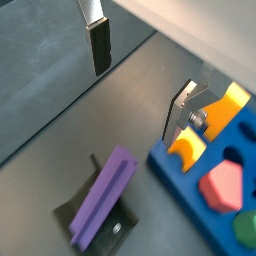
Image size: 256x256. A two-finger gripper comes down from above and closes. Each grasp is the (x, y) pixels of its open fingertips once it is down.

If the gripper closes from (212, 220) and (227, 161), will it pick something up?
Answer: Yes

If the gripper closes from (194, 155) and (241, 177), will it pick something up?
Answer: No

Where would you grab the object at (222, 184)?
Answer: [[204, 164], [231, 221]]

